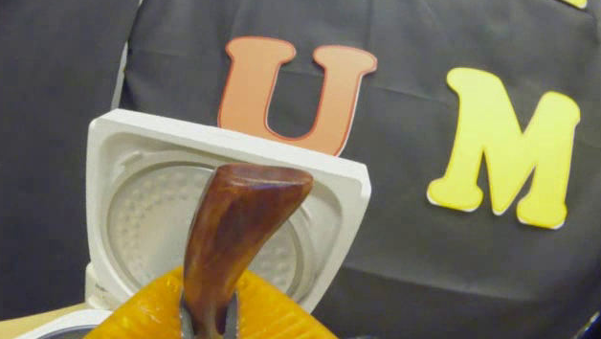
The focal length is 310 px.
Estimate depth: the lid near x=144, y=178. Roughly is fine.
approx. 8 in
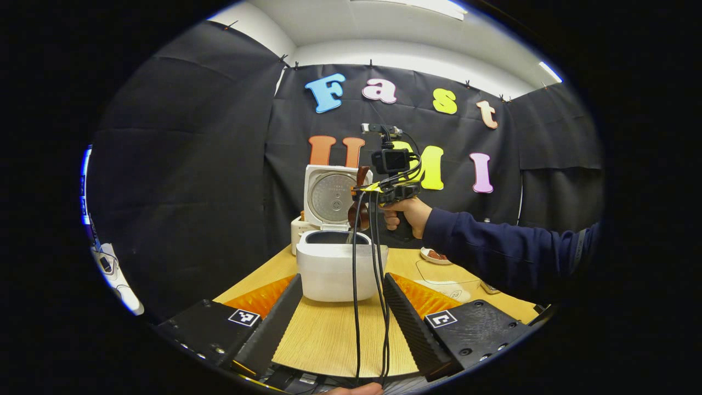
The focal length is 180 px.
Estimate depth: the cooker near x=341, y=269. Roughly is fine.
approx. 13 in
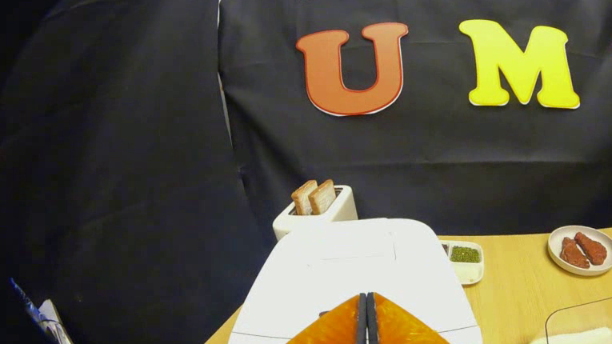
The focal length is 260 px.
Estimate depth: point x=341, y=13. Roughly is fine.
approx. 23 in
